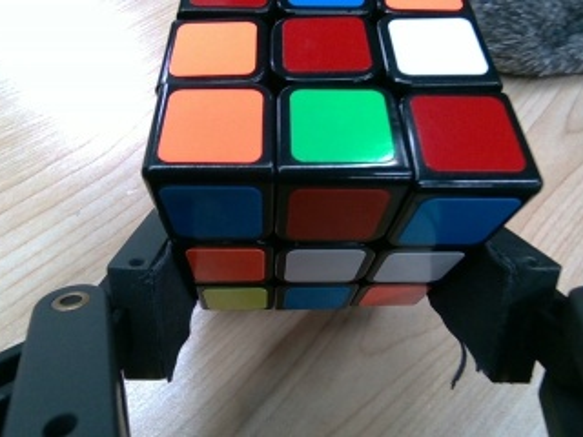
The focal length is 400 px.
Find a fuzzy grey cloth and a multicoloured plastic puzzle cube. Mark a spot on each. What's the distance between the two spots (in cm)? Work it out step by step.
Fuzzy grey cloth: pixel (551, 37), depth ≈ 17.5 cm
Multicoloured plastic puzzle cube: pixel (339, 168), depth ≈ 5.6 cm
Difference in the image plane ≈ 13.7 cm
Depth difference = 17.5 - 5.6 = 11.9 cm
Total distance = sqrt(difference in the image plane^2 + depth difference^2) = sqrt(13.7^2 + 11.9^2) = 18.1 cm
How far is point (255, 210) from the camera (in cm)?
6.2
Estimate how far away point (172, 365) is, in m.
0.08
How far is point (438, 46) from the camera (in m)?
0.07
